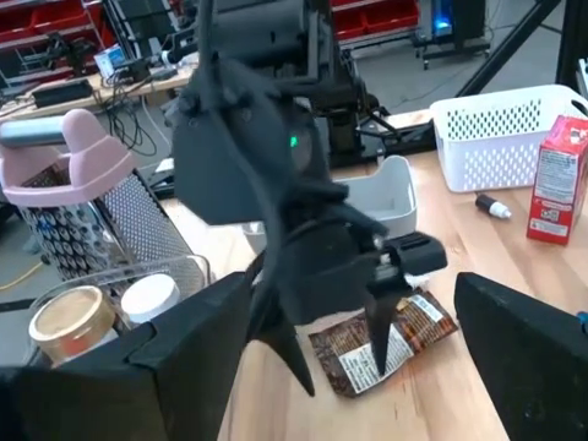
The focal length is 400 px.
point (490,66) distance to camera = 0.581 meters
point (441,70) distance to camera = 3.431 meters
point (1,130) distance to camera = 0.378 meters
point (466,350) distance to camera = 0.344 meters
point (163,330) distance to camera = 0.073 meters
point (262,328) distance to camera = 0.265 meters
